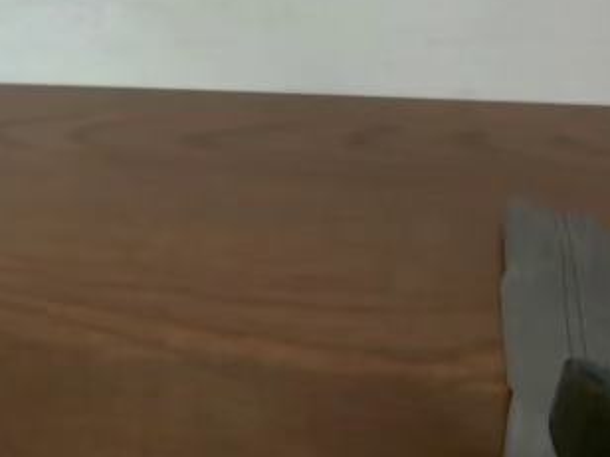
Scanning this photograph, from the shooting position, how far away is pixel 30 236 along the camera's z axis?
1.352 ft

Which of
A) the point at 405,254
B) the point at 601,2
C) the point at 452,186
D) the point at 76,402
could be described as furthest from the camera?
the point at 601,2

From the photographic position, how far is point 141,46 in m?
0.590

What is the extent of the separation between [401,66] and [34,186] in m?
0.331

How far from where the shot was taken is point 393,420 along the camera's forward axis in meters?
0.306

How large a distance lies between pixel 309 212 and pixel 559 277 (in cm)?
15.7

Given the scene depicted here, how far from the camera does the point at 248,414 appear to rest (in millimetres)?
305

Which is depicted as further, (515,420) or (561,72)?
(561,72)

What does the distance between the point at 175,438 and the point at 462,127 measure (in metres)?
0.368

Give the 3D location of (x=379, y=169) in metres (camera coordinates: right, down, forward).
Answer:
(0.055, -0.046, 0.492)

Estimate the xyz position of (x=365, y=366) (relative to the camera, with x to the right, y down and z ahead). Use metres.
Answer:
(0.029, 0.069, 0.332)

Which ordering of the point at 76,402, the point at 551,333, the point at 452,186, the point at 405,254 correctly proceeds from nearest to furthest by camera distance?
the point at 76,402 → the point at 551,333 → the point at 405,254 → the point at 452,186

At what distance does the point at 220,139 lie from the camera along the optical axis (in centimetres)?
52.8

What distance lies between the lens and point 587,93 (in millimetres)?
582

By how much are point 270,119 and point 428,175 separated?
15.1 centimetres

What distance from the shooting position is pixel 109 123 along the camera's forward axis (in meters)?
0.550

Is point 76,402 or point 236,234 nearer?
point 76,402

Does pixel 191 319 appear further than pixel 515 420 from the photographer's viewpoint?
Yes

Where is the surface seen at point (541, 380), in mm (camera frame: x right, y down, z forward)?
(111, 72, 326)

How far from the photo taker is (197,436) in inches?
11.55

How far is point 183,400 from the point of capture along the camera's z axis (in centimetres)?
30.9

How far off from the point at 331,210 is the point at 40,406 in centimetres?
22.6

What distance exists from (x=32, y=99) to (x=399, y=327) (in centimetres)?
42.8
